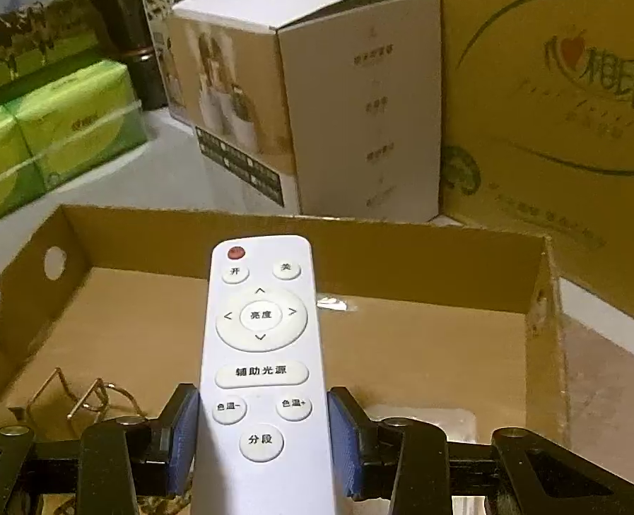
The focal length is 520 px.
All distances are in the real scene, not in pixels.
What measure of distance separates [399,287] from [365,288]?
2.3 centimetres

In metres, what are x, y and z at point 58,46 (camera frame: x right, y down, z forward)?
(-0.279, -0.236, 0.500)

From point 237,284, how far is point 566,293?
0.266 metres

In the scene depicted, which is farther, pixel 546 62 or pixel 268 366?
pixel 546 62

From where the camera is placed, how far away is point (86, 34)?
1.694 ft

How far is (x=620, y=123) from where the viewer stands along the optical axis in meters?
0.261

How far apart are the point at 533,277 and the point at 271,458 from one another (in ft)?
0.772

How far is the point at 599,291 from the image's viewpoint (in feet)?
1.082

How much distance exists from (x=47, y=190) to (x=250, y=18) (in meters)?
0.353

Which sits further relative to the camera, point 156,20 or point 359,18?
point 156,20

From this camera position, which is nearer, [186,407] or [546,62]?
[186,407]

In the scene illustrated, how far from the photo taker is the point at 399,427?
0.323 ft

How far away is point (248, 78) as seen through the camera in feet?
0.935

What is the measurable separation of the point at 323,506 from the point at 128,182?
45.9 cm

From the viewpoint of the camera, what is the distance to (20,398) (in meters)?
0.305

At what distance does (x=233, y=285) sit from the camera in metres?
0.169

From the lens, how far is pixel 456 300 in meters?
0.332

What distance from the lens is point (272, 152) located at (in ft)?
1.007

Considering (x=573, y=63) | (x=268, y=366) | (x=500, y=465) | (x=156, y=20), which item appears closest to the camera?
(x=500, y=465)

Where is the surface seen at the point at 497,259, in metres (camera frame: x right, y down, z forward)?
(0.107, 0.001, 0.303)

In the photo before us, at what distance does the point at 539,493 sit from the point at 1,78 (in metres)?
0.593

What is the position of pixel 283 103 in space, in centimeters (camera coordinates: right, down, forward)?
(-1.7, -8.3, 27.6)

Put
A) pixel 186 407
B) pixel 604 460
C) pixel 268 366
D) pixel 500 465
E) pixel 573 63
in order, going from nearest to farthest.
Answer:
1. pixel 500 465
2. pixel 186 407
3. pixel 268 366
4. pixel 604 460
5. pixel 573 63
